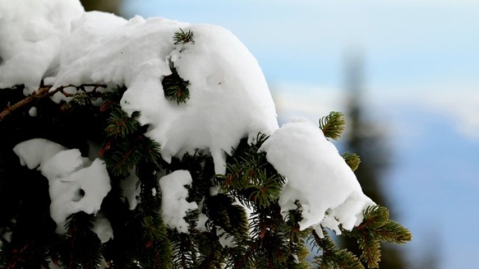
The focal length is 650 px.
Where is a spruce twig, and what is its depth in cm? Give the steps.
Location: (333, 125)
Edges: (326, 136), (339, 112)
Size in pixels = √((339 − 326)² + (136 − 112)²) = 27 px
Real size ≈ 4.2 cm
Depth = focal length × real size ÷ size in pixels = 650 × 4.2 ÷ 27 = 101.1 cm
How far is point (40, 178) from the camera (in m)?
0.982
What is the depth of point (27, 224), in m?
0.953
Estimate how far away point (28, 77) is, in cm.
103.2
